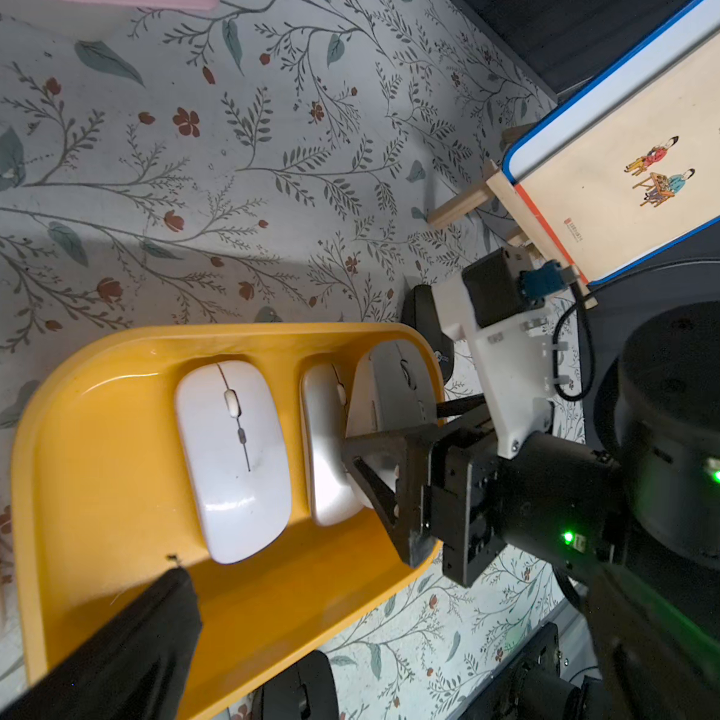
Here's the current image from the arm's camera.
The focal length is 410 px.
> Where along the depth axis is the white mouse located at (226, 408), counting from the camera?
Roughly 22.9 cm from the viewpoint.
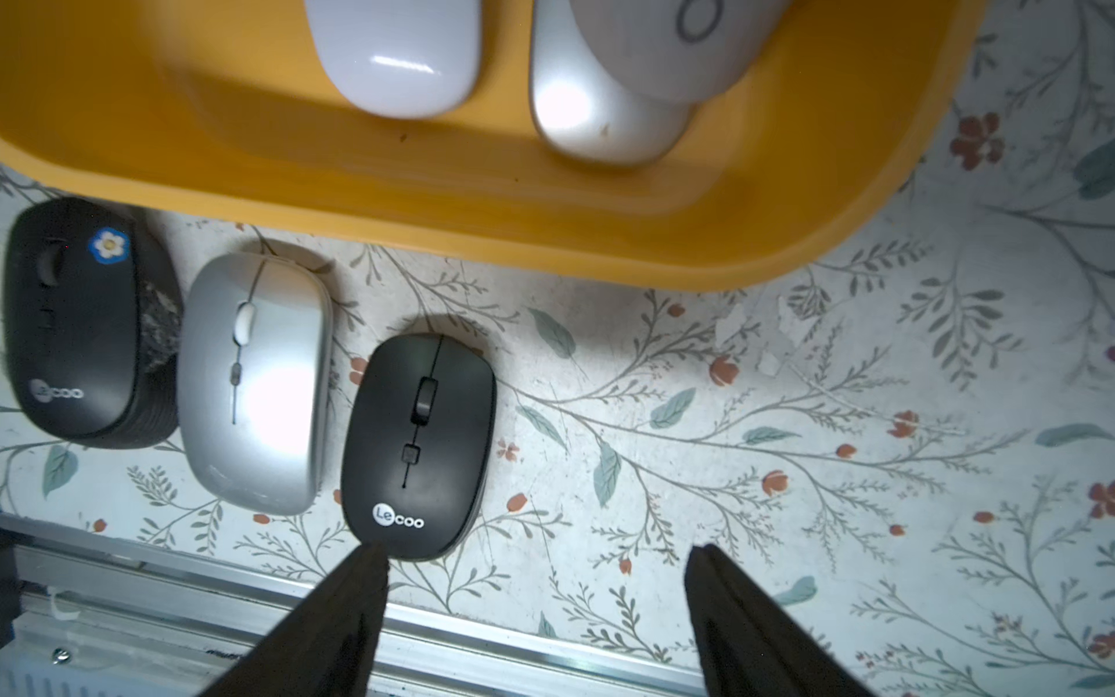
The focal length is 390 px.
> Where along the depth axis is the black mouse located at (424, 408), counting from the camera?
Roughly 15.6 cm from the viewpoint.
